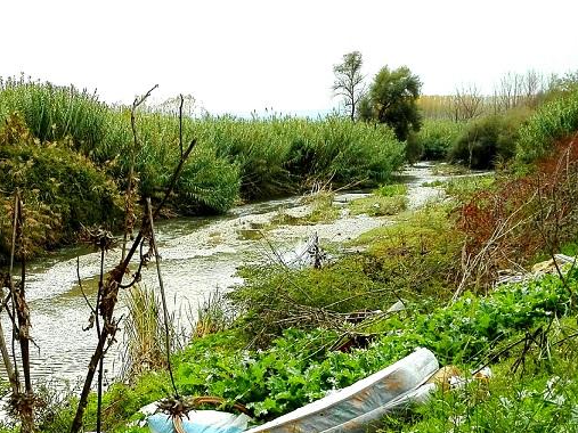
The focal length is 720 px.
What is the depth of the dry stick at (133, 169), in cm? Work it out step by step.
Opposite edges: (151, 87), (123, 255)
Actual size ≈ 38.8 cm
Size in the image = √((151 - 123)² + (255 - 87)²) = 170 px
Depth = focal length × actual size / size in the image = 720 × 38.8 / 170 = 164.3 cm
